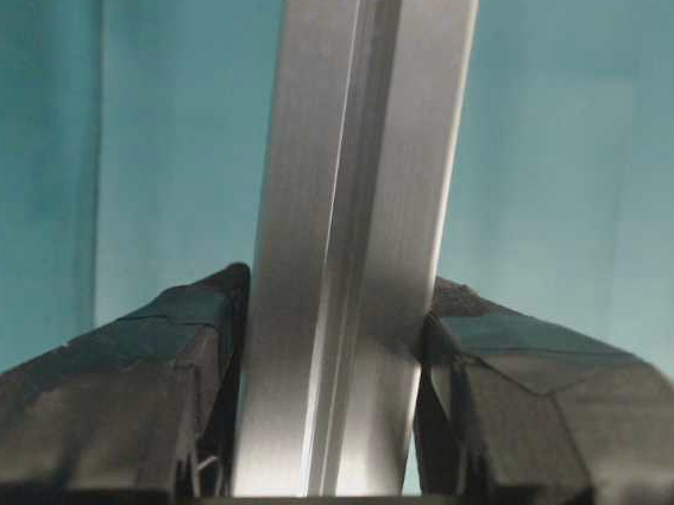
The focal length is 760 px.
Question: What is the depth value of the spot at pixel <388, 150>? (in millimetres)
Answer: ~117 millimetres

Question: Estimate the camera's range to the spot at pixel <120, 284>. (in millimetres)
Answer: ~494 millimetres

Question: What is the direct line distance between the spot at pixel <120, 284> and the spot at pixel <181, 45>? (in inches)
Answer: ~6.3 inches

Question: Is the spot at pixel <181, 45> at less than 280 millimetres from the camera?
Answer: No

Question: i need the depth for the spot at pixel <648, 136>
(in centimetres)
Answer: ~47.7 centimetres

